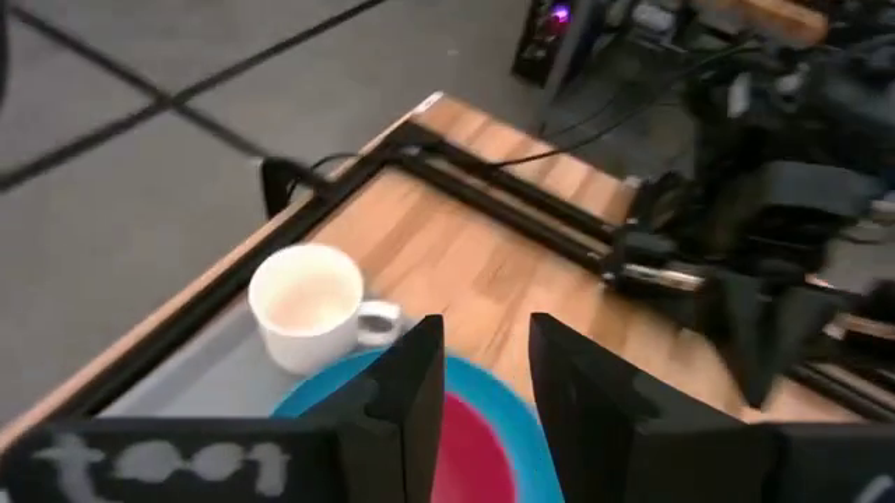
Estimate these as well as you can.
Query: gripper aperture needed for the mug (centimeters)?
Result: 8.1 cm.
